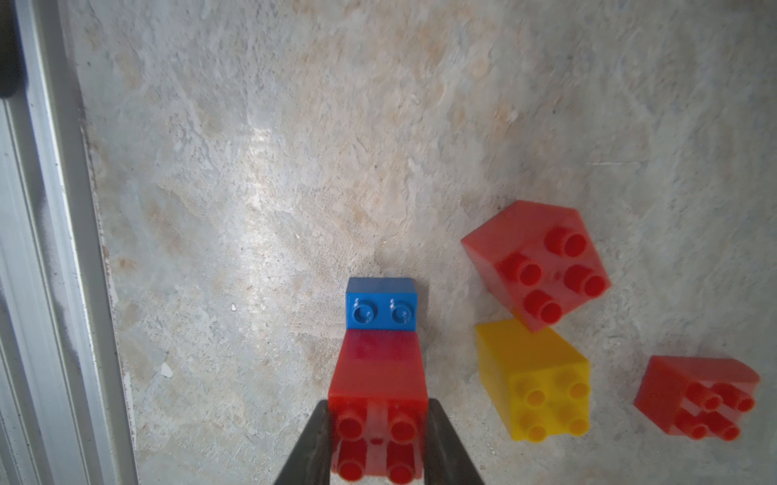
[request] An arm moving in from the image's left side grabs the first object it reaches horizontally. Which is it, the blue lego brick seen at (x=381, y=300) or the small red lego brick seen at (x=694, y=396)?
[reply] the blue lego brick
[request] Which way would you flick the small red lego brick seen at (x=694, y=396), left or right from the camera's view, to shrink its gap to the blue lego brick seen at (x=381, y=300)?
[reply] left
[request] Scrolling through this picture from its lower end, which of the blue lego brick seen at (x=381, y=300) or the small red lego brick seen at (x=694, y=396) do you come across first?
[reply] the small red lego brick
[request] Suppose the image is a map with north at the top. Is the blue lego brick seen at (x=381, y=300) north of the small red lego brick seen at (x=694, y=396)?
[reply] yes
